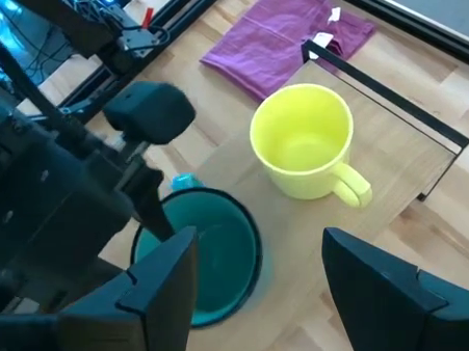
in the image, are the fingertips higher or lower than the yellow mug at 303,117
Lower.
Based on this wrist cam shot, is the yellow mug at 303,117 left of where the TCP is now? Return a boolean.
False
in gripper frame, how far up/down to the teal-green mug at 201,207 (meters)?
0.063 meters down.
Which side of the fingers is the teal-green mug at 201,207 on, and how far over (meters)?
0.043 meters to the left.
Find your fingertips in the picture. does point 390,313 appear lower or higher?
Lower.
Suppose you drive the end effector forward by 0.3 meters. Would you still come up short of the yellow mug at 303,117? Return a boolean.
False
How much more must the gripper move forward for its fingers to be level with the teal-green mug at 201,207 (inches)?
About 6.6 inches.
